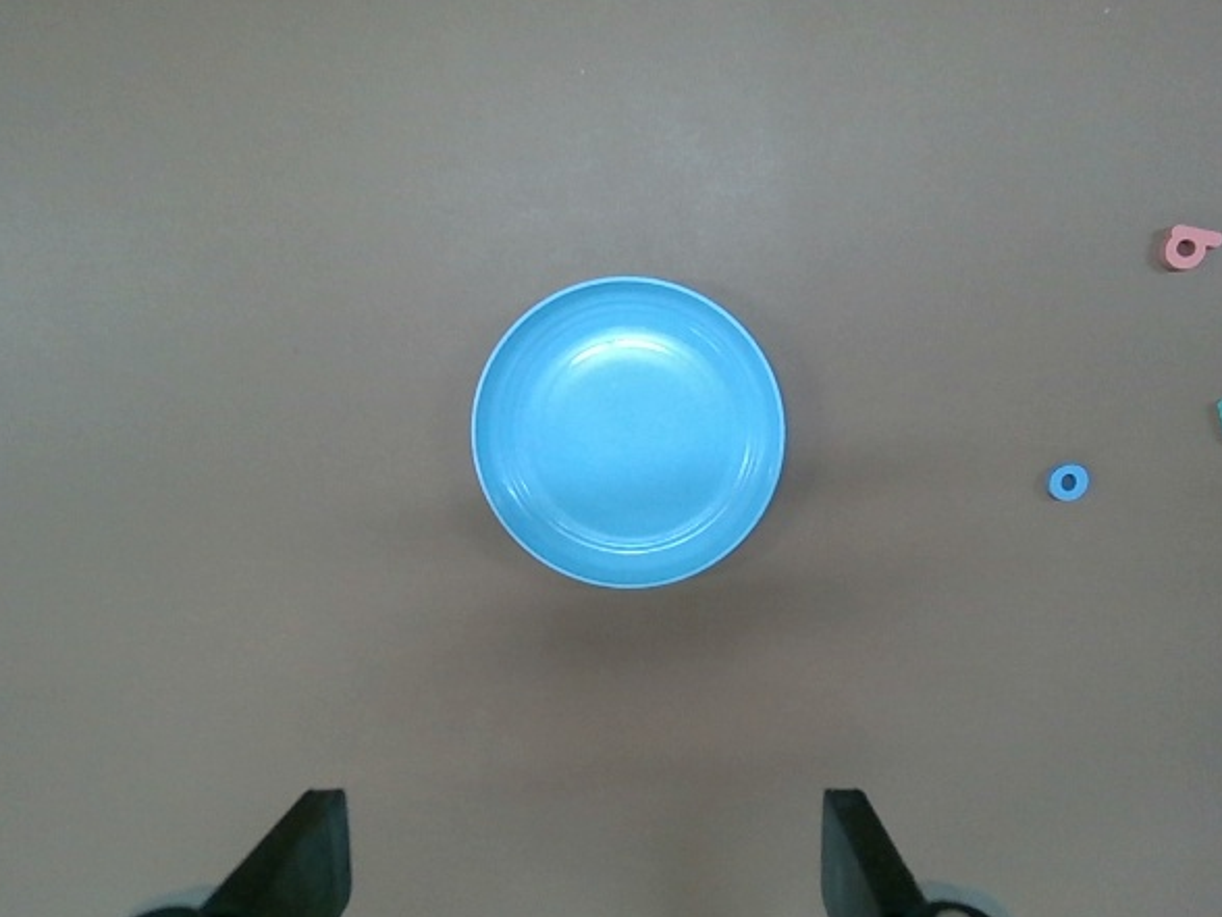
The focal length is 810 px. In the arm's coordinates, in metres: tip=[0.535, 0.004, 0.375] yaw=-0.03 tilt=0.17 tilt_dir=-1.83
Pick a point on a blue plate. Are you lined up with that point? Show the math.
Blue plate: at (628, 410)
Where the gripper would land: (644, 452)
Error right in the picture ≈ -0.010 m
Error up in the picture ≈ 0.027 m
Picture right, in the arm's axes = (cos(yaw), sin(yaw)) = (cos(-0.03), sin(-0.03)) = (1.000, -0.030)
Picture up, in the arm's axes = (-sin(yaw), cos(yaw)) = (0.030, 1.000)
Move = error right × picture right + error up × picture up = -0.010 × (1.000, -0.030) + 0.027 × (0.030, 1.000) = (-0.009, 0.027) m
New position = tip + move = (0.535, 0.004) + (-0.009, 0.027) = (0.526, 0.031) m
Length of the move = √((-0.009)² + 0.027²) = 0.028 m
Lined up (within 0.02 m)? 0.028 ≥ 0.02, so no
